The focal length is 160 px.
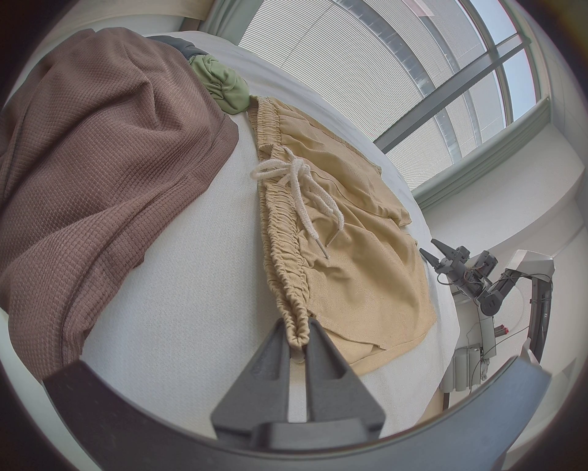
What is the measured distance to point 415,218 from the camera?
0.651 meters

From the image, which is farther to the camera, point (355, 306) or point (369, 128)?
point (369, 128)

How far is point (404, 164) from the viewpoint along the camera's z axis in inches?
50.37

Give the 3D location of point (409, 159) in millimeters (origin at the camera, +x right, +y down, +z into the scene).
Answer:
(1113, -742, 1223)

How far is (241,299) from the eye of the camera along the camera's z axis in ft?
0.323

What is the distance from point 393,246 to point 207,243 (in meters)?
0.258

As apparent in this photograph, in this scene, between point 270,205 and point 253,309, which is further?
point 270,205

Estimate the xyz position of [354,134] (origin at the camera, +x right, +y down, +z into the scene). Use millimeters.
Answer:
(276, -469, 624)

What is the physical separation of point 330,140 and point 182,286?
27.8cm

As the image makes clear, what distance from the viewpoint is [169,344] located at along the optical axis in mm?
61

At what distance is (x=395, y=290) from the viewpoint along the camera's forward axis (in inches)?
7.44

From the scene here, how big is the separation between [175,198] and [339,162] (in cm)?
18.0

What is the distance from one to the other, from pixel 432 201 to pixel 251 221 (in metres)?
2.110

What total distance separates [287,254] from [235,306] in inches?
1.87

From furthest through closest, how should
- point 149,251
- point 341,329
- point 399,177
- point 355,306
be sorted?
point 399,177, point 355,306, point 341,329, point 149,251

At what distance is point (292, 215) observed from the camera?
0.417 feet

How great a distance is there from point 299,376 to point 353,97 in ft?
4.801

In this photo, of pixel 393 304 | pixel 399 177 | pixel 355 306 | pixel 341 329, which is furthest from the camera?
pixel 399 177

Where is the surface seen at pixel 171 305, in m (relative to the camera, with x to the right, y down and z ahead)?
(-0.069, 0.039, 0.072)

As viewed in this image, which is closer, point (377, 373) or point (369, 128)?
point (377, 373)

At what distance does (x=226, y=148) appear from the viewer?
139mm

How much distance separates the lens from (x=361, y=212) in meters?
0.197

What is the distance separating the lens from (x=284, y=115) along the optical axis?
183mm
